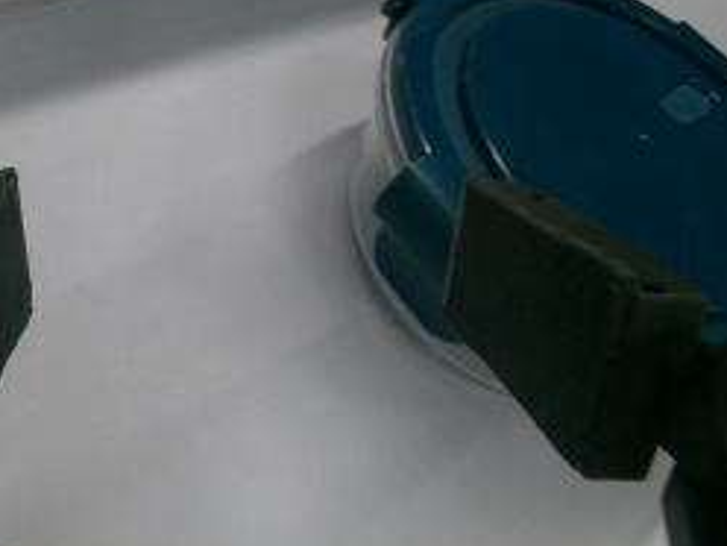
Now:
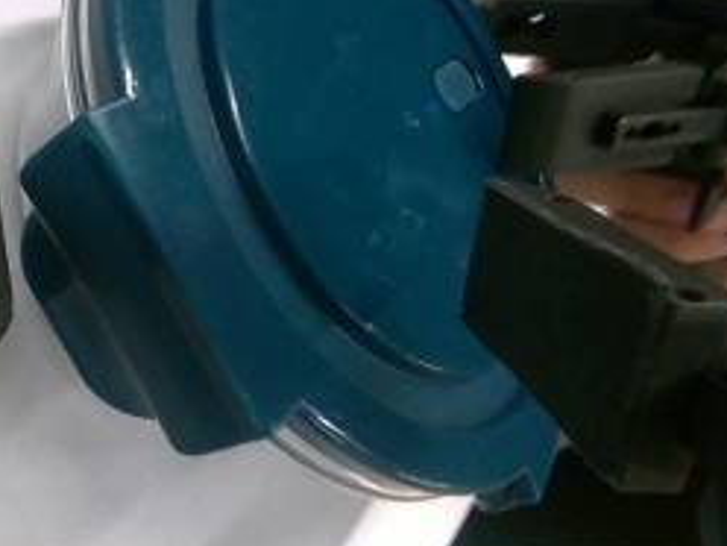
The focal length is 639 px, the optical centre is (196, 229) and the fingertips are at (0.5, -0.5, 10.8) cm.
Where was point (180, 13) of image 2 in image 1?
[447, 102]
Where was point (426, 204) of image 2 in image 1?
[661, 199]
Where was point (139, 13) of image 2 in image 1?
[423, 109]
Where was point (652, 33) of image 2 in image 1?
out of view
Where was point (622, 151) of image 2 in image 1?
out of view
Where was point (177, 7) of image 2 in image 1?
[444, 100]
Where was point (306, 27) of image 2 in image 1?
[538, 94]
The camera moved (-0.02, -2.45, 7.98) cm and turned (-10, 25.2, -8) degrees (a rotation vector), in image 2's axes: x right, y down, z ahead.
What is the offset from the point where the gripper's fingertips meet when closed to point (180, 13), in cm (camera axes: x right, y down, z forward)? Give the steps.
In image 1: (447, 102)
Lens distortion: small
Without the rotation = (447, 102) rotated by (10, -25.2, 8) degrees = (181, 10)
Parallax in y = 10 - 13 = -3 px, too small to triangulate
Estimated depth ~ 10.5 cm
Right of the camera = (x - centre x) * depth / focal length = (180 - 196) * 10.5 / 639 = -0.3 cm
Down from the camera = (y - centre y) * depth / focal length = (13 - 229) * 10.5 / 639 = -3.5 cm
Offset = (right, down, depth) - fingertips = (-0.3, -3.5, 10.5) - (0.5, -0.5, 10.8) = (-0.8, -3.0, -0.3) cm
Would the fingertips close on that exact spot? no
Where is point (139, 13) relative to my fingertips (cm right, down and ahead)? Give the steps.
In image 1: (423, 109)
Lens distortion: small, but the point shifts too little to triangulate reliably
Estimated depth ~ 9.5 cm
Right of the camera = (x - centre x) * depth / focal length = (139 - 196) * 9.5 / 639 = -0.8 cm
Down from the camera = (y - centre y) * depth / focal length = (13 - 229) * 9.5 / 639 = -3.2 cm
Offset = (right, down, depth) - fingertips = (-0.8, -3.2, 9.5) - (0.5, -0.5, 10.8) = (-1.3, -2.7, -1.3) cm
Would the fingertips close on that exact spot? no
